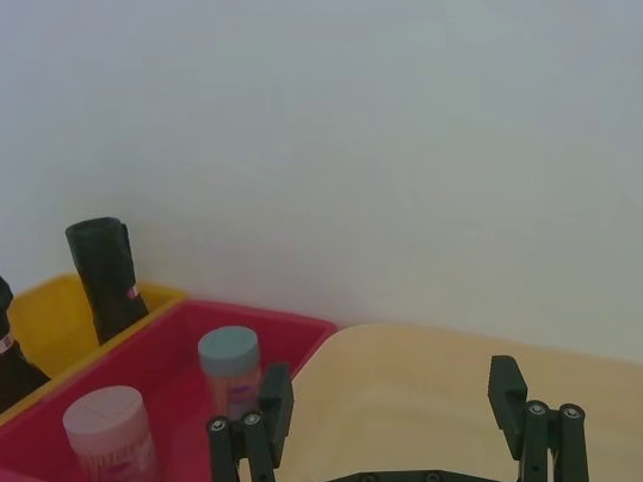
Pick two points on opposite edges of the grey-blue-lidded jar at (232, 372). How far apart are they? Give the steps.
Actual size: about 4.2 cm
Opposite edges: (207, 377), (259, 368)
Size in the image = sqrt((259 - 207)^2 + (377 - 368)^2) = 53 px
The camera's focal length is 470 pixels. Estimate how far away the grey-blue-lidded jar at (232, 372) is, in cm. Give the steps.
Depth = focal length * actual size / size in the image = 470 * 4.2 / 53 = 37.2 cm
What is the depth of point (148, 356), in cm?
43.8
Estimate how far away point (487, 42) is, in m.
0.326
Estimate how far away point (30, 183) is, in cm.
53.3
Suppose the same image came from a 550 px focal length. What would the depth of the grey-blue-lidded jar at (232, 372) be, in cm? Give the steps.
Depth = focal length * actual size / size in the image = 550 * 4.2 / 53 = 43.6 cm
